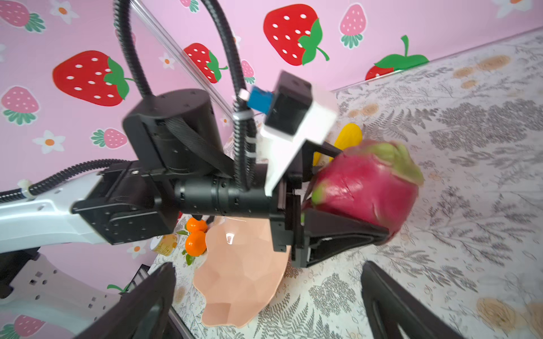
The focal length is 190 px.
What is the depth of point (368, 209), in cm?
16.7
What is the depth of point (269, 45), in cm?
64.0
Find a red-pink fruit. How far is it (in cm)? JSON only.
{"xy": [366, 186], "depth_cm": 17.1}
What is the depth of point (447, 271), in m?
0.244
